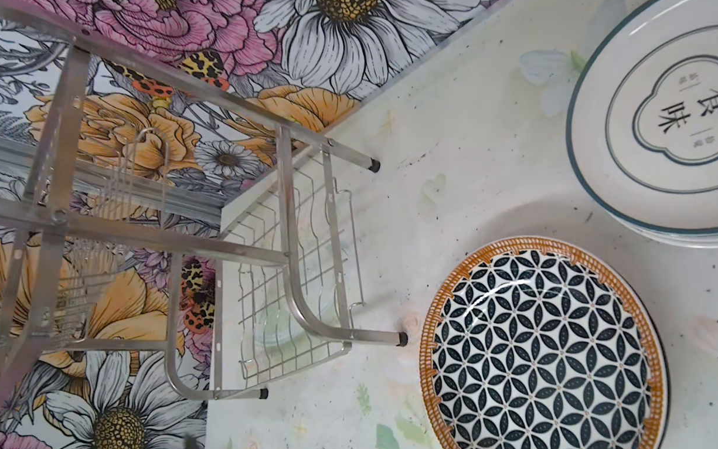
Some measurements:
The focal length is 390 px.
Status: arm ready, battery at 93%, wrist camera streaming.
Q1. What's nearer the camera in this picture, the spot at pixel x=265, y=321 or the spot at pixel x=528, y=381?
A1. the spot at pixel x=528, y=381

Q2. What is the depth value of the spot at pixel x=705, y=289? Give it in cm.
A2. 26.0 centimeters

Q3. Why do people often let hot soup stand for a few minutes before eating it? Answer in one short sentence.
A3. They let it cool so that it doesn't burn their mouth.

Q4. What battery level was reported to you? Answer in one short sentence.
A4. The battery level is 93%.

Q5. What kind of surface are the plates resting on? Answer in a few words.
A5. A pale surface with faint floral prints

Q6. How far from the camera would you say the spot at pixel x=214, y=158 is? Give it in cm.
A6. 81.3 centimeters

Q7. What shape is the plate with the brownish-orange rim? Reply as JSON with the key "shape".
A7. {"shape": "round"}

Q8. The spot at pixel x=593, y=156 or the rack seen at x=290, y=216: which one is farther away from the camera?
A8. the rack seen at x=290, y=216

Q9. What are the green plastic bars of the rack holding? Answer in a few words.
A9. The rack's bars are silver metal, not green plastic.

